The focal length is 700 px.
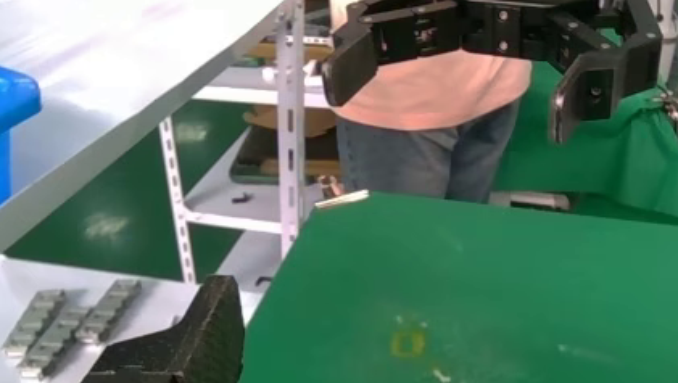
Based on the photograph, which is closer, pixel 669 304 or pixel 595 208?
pixel 669 304

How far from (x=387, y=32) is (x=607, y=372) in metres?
0.449

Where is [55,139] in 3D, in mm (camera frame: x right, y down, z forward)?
(-169, -30, 446)

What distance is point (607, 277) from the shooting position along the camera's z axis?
769 mm

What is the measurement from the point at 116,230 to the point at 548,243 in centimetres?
180.3

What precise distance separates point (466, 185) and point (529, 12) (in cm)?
96.6

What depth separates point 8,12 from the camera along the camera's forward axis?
0.598 meters

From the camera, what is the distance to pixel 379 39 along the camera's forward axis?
1.138ft

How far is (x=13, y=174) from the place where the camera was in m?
0.407

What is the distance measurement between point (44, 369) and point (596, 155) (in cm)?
103.6

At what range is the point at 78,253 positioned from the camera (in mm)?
2246

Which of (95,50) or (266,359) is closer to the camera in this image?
(95,50)

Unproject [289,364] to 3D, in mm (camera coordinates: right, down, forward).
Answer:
(-46, 164, 660)

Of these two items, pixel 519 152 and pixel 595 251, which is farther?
pixel 519 152

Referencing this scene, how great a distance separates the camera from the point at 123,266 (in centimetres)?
218.6

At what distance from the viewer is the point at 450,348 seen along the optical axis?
674 millimetres

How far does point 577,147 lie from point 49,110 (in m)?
1.095

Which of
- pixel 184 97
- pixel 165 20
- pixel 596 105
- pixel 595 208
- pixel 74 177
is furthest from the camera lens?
pixel 595 208

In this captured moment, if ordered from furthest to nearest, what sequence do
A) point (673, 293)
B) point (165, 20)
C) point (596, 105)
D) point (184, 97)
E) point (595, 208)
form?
point (595, 208) → point (673, 293) → point (165, 20) → point (184, 97) → point (596, 105)

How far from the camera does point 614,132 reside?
1.335 metres

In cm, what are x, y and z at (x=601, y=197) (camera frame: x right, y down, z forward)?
(53.5, 1.1, 138.1)

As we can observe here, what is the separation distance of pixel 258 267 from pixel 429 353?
56.51 inches

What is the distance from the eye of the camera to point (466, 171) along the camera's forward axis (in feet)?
4.165
